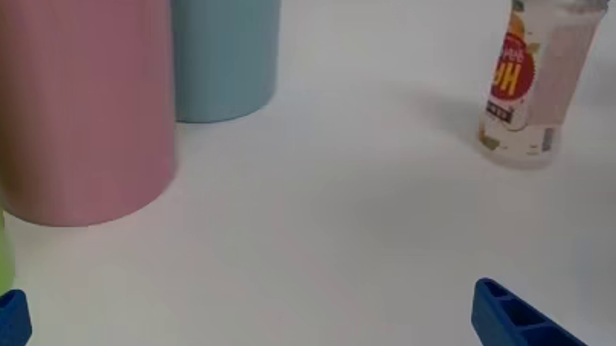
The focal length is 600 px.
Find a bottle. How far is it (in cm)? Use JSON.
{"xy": [555, 12], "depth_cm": 41.8}
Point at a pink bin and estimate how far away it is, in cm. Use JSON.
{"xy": [61, 9], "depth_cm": 32.4}
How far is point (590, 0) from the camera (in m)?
0.414
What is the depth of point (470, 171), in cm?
47.9
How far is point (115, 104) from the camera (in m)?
0.369
